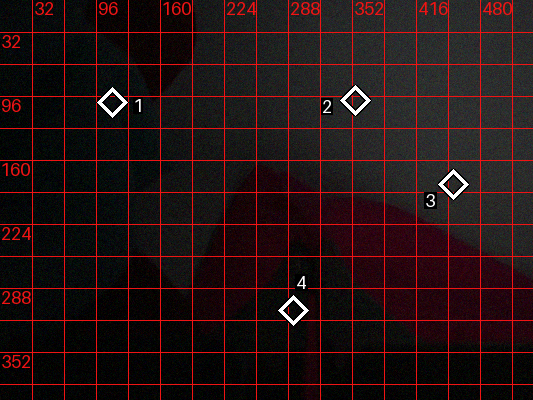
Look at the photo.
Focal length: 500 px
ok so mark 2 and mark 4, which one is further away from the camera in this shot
Mark 2
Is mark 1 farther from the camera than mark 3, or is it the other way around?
Mark 3
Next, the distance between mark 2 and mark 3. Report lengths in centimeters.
7.2 centimeters
